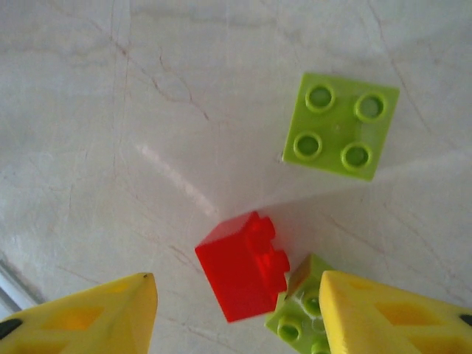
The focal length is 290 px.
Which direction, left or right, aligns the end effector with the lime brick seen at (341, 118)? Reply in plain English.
Easy: right.
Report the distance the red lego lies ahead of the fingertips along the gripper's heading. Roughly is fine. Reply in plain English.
I'd say 1 centimeter.
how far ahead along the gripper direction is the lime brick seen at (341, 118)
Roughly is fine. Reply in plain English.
Close to 3 centimeters.
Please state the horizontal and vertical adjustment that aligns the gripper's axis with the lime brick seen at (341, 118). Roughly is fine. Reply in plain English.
Shift 3 centimeters to the right and 5 centimeters up.
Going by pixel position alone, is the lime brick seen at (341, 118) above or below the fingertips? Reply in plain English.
The lime brick seen at (341, 118) appears above the fingertips in the photo.
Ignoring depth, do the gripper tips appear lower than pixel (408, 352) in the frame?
No.
